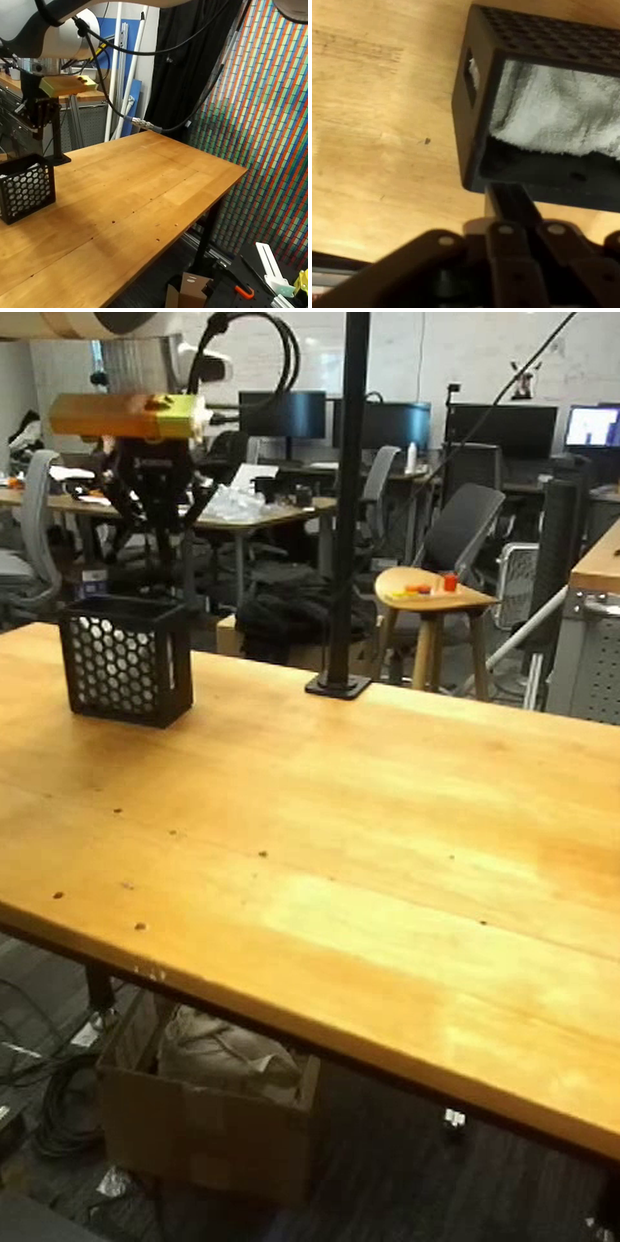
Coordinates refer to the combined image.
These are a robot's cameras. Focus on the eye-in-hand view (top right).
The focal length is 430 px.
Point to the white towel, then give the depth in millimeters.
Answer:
(596,110), 267 millimeters

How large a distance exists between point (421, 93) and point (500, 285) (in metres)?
0.270

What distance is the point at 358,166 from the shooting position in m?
0.374

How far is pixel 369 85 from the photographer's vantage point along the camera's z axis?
338 millimetres

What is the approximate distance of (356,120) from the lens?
352 mm

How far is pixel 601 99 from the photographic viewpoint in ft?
0.872

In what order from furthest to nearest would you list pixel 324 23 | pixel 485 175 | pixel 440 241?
1. pixel 324 23
2. pixel 485 175
3. pixel 440 241

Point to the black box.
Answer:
(596, 203)

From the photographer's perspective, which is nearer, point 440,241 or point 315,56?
point 440,241

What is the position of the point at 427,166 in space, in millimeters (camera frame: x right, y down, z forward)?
(-35, 11, 379)

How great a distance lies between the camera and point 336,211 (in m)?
0.396

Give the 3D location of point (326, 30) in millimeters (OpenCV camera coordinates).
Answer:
(-105, -94, 315)

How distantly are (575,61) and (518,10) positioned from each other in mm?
121

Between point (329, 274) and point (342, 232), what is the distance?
1.807ft

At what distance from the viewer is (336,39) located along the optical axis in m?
0.319

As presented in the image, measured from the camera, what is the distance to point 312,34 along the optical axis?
0.316 m

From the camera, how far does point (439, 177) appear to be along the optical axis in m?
0.385

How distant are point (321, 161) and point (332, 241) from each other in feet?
0.299

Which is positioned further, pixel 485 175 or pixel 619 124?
pixel 619 124
